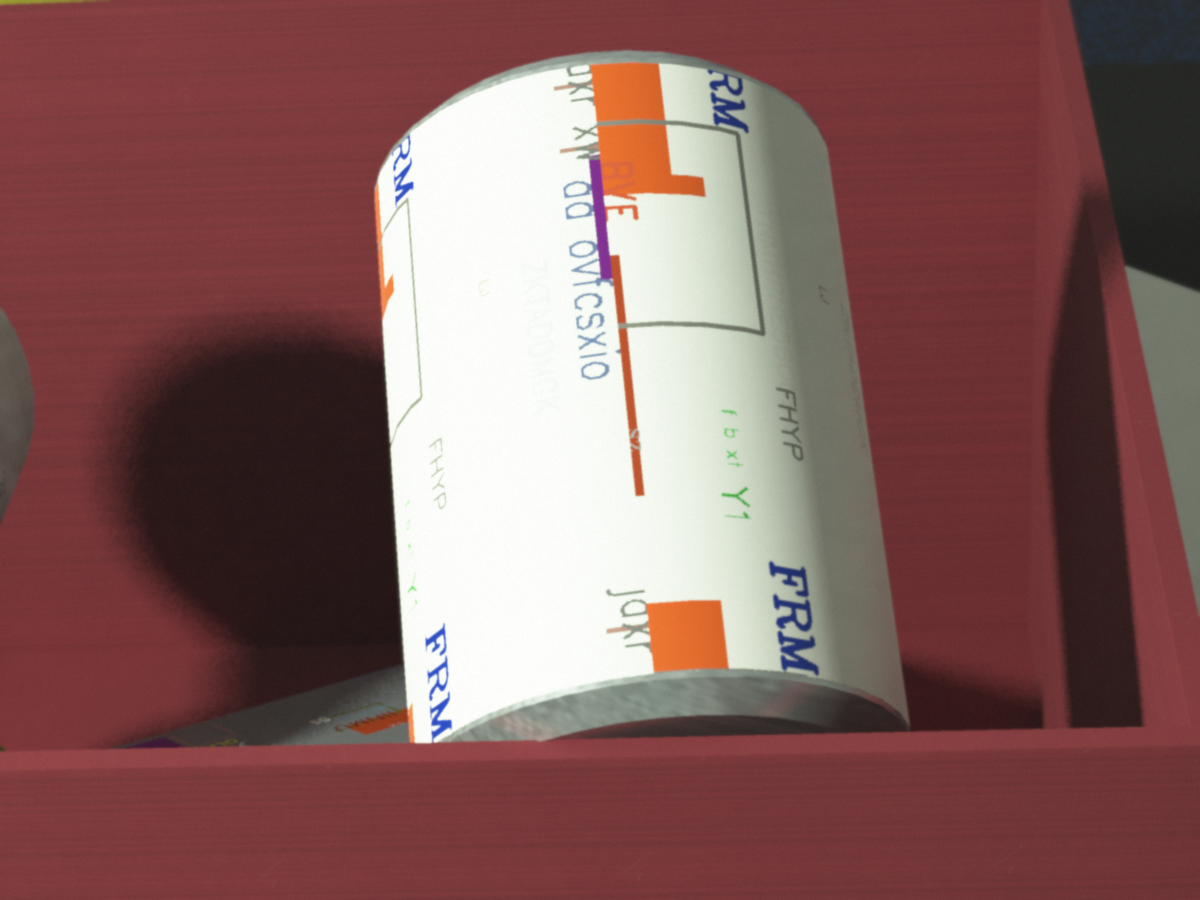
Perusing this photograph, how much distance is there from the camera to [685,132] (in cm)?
46.1

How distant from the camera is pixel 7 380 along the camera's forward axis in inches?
22.62

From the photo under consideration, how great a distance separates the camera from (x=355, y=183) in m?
0.66

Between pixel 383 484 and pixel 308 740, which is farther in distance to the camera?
pixel 383 484

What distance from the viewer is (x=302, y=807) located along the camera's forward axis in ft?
1.41

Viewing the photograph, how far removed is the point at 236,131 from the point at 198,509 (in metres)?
0.10

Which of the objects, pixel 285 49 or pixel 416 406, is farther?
pixel 285 49

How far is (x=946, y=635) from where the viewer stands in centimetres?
72.1

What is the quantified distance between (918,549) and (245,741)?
20.1 cm

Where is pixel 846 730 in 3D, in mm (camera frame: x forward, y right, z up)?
(433, 35, -40)

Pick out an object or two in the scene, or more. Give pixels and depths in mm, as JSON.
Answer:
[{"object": "can", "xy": [628, 414], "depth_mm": 438}]

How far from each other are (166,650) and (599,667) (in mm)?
330

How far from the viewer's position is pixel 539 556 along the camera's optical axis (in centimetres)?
43.2

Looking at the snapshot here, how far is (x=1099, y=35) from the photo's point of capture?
2.48 meters

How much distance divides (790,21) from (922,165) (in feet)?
0.14

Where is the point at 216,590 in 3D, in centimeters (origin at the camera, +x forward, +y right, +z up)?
(72.5, -9.1, -3.3)

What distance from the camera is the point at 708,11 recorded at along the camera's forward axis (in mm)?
639

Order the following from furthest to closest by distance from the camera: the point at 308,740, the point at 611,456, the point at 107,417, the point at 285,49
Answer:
the point at 107,417 > the point at 285,49 > the point at 308,740 > the point at 611,456
